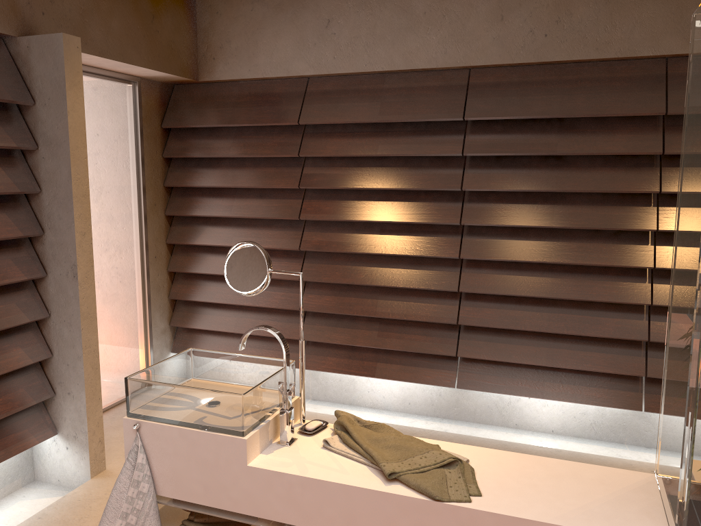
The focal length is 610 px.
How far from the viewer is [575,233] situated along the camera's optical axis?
127 inches

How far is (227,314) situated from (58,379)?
1.34 meters

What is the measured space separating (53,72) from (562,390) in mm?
2949

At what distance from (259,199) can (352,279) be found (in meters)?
0.79

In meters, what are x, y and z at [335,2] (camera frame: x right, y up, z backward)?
(-0.09, 1.51, -3.51)

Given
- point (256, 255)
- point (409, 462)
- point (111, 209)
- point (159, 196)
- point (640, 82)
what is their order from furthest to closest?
point (159, 196) > point (111, 209) > point (640, 82) > point (256, 255) > point (409, 462)

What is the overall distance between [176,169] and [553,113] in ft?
7.80

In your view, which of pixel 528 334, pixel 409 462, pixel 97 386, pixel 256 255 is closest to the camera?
pixel 409 462

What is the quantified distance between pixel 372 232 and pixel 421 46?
42.7 inches

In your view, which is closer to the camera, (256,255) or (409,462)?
(409,462)

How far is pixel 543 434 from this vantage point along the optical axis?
11.5ft

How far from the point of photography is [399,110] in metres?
3.42

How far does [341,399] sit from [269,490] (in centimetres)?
229

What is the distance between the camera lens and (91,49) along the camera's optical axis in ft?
9.95

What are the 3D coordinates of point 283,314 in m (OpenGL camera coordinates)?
(-0.43, -0.33, -3.91)

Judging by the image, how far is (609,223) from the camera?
311cm

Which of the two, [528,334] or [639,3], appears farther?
[528,334]

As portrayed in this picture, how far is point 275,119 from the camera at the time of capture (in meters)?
3.67

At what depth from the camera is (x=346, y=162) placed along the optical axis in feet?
11.9

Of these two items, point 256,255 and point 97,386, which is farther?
point 97,386

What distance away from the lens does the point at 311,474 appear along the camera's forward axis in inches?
65.2

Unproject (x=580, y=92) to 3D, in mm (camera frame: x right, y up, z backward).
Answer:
(1184, 874, -3119)

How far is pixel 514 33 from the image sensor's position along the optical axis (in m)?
3.20
